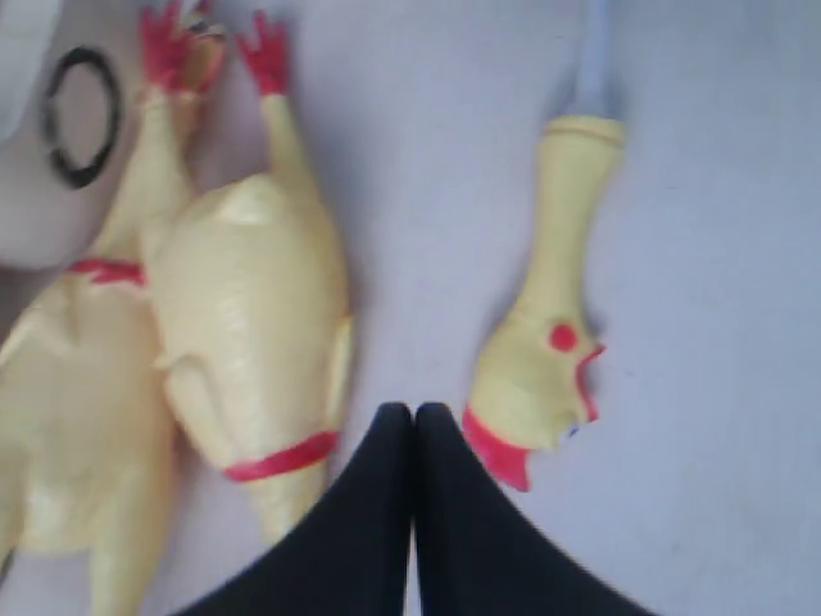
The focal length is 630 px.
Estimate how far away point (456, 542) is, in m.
0.073
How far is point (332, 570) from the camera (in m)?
0.066
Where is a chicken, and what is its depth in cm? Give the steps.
Pixel: (244, 257)
Edge pixels: (150, 287), (342, 254)
Size in pixels = sqrt((342 - 150)**2 + (287 - 254)**2) = 195 px
Real size ~ 8.2 cm
Depth = focal length * real size / size in pixels = 630 * 8.2 / 195 = 26.5 cm
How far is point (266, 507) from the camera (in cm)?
26.7
